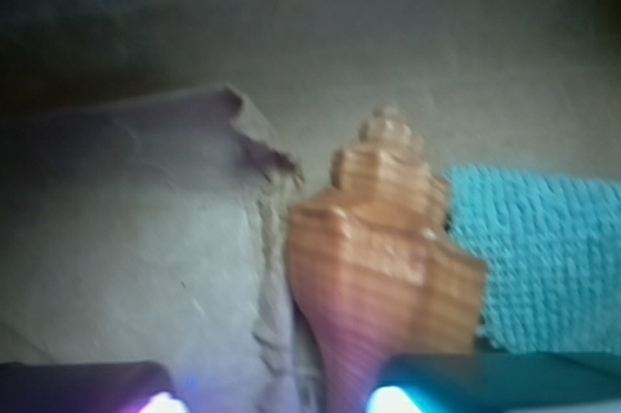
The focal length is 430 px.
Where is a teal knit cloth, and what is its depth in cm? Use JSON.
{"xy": [586, 255], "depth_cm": 6.7}
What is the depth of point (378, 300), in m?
0.07
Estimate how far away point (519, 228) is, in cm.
7.3
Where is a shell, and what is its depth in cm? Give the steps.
Location: (384, 287)
Edge pixels: (315, 337), (480, 301)
Span in pixels = √((480 − 315)² + (337 − 301)²) = 169 px
Actual span ≈ 2.8 cm
Distance = focal length × actual span ÷ span in pixels = 430 × 2.8 ÷ 169 = 7.1 cm
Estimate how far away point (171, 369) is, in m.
0.07
